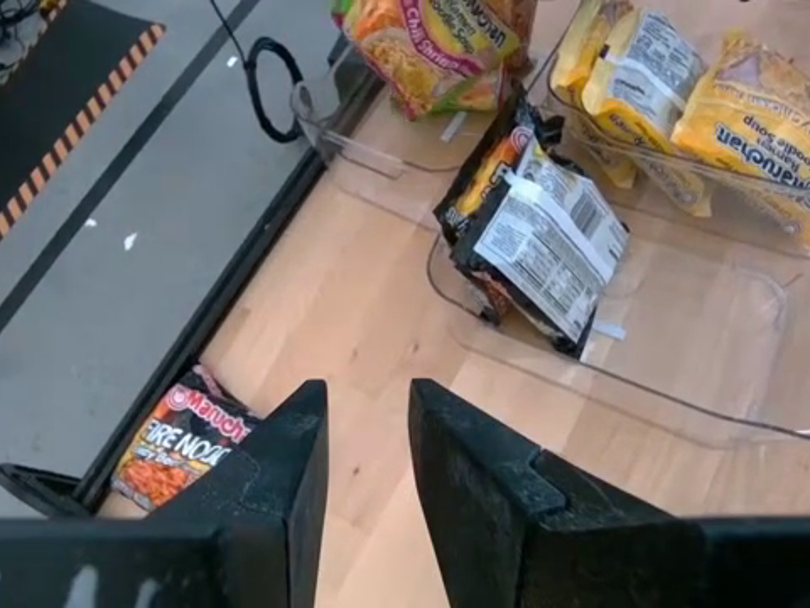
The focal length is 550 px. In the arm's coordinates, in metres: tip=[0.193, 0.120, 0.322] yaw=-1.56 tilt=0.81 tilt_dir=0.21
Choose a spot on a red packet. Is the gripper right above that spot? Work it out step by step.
Red packet: at (176, 460)
Spot straight below the gripper: (436, 524)
Offset right in the image ≈ -0.192 m
Offset up in the image ≈ 0.048 m
Image right, in the arm's axes = (cos(yaw), sin(yaw)) = (cos(-1.56), sin(-1.56)) = (0.011, -1.000)
Image up, in the arm's axes = (-sin(yaw), cos(yaw)) = (1.000, 0.011)
Move = offset right × image right + offset up × image up = -0.192 × (0.011, -1.000) + 0.048 × (1.000, 0.011) = (0.046, 0.193) m
New position = tip + move = (0.193, 0.120) + (0.046, 0.193) = (0.239, 0.313) m
Length of the move = √(0.046² + 0.193²) = 0.198 m
Lined up (within 0.02 m)? 0.198 ≥ 0.02, so no
